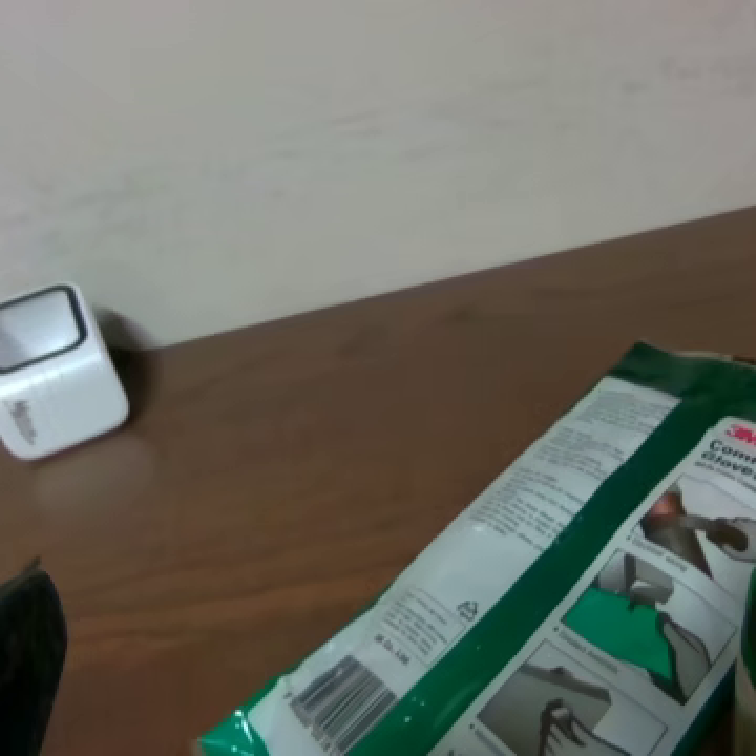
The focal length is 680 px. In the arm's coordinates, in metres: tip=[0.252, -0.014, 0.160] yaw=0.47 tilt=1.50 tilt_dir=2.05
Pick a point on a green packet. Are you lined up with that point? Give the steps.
Green packet: at (547, 641)
Going straight down, the gripper lands: below the image
Error right in the image ≈ 0.028 m
Error up in the image ≈ 0.107 m
Image right, in the arm's axes = (cos(yaw), sin(yaw)) = (cos(0.47), sin(0.47)) = (0.892, 0.453)
Image up, in the arm's axes = (-sin(yaw), cos(yaw)) = (-0.453, 0.892)
Move = error right · image right + error up · image up = 0.028 · (0.892, 0.453) + 0.107 · (-0.453, 0.892) = (-0.023, 0.108) m
New position = tip + move = (0.252, -0.014) + (-0.023, 0.108) = (0.229, 0.094) m
Length of the move = √((-0.023)² + 0.108²) = 0.110 m
Lined up (within 0.02 m)? 0.110 ≥ 0.02, so no
